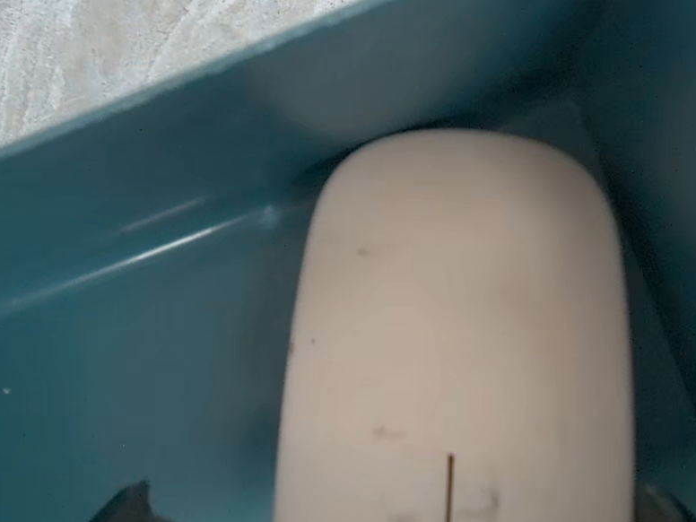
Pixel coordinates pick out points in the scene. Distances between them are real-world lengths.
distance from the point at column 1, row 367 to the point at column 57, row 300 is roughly 2 centimeters
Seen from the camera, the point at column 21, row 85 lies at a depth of 33 centimeters.
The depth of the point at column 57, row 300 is 18 centimeters.
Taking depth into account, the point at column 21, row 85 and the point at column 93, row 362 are 22 centimeters apart.
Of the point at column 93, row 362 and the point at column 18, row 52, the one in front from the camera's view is the point at column 93, row 362.
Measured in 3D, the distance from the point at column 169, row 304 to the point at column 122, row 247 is 2 centimeters.
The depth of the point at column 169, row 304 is 17 centimeters.
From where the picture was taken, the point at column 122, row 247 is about 17 centimeters away.
